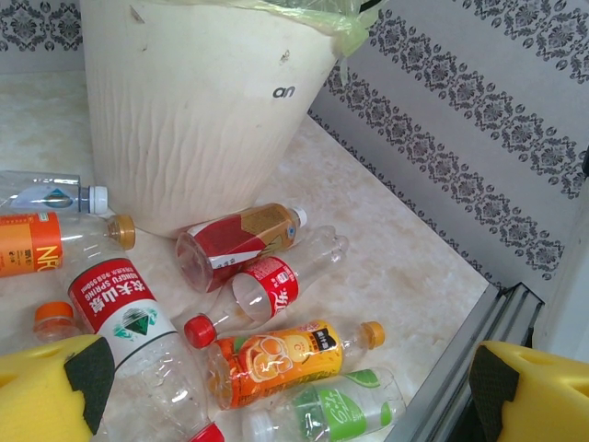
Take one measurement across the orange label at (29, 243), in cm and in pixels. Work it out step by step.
True size ≈ 5.5 cm
Endpoints: (27, 213), (32, 271)
Apparent size = √((32 - 27)² + (271 - 213)²) = 58 px
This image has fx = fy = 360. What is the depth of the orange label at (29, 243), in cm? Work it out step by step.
Distance = focal length × true size / apparent size = 360 × 5.5 / 58 = 34.1 cm
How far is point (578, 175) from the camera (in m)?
0.570
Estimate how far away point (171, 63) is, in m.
0.274
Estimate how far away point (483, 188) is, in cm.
67.2
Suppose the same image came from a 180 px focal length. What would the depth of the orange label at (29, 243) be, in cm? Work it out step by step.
Distance = focal length × true size / apparent size = 180 × 5.5 / 58 = 17.1 cm
